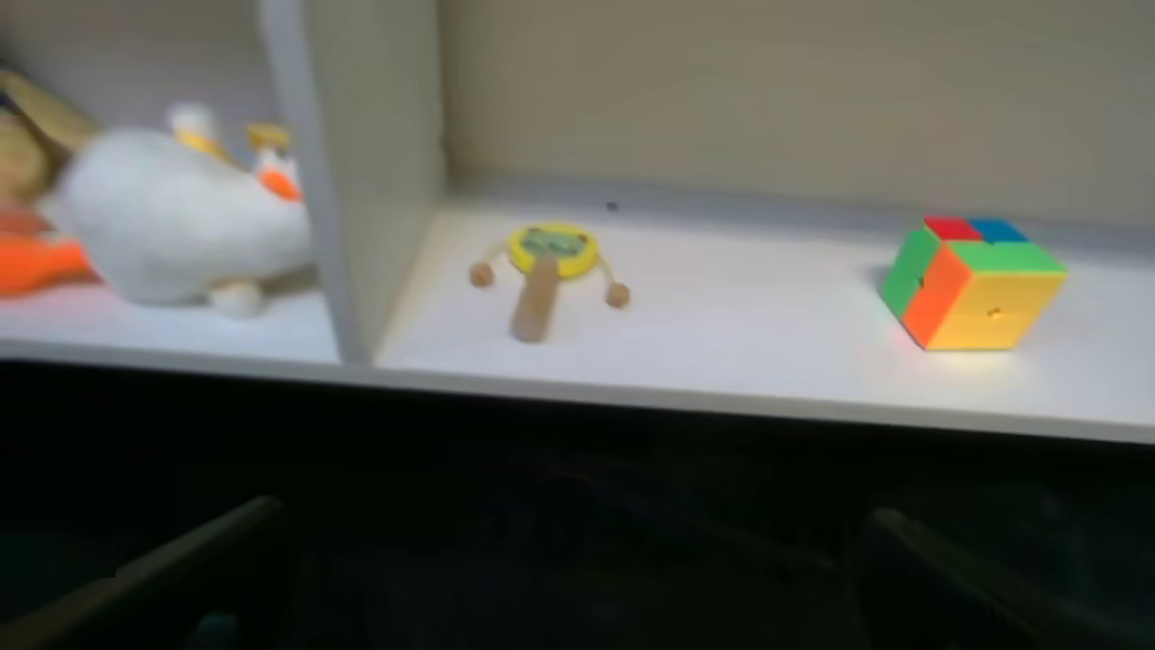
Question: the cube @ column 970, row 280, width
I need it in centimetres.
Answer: 7.1 centimetres

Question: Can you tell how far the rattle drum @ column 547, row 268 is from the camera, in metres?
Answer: Estimated at 0.313 metres.

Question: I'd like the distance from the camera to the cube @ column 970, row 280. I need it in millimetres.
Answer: It's 268 millimetres away.

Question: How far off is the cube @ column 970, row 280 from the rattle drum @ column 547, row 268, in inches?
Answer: The distance is about 7.9 inches.

